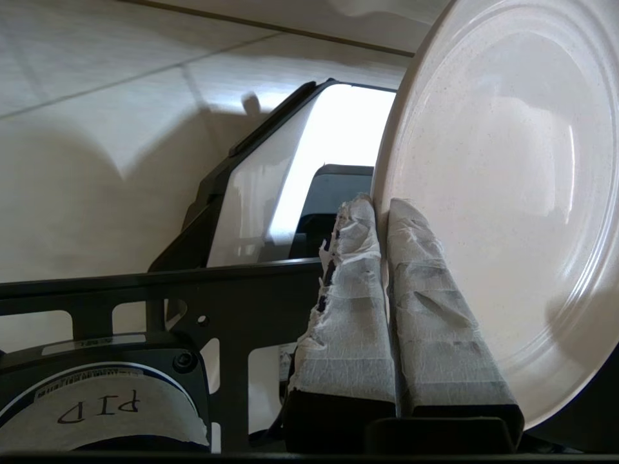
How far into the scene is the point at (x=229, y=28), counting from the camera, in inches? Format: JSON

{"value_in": 24.3}

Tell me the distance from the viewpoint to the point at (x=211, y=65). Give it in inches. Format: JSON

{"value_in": 24.4}

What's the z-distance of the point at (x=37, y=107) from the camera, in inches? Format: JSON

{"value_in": 21.7}

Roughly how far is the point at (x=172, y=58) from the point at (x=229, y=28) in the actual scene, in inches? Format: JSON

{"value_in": 3.7}

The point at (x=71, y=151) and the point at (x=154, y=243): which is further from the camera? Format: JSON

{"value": "point at (x=154, y=243)"}

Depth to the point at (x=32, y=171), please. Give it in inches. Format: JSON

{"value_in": 22.1}

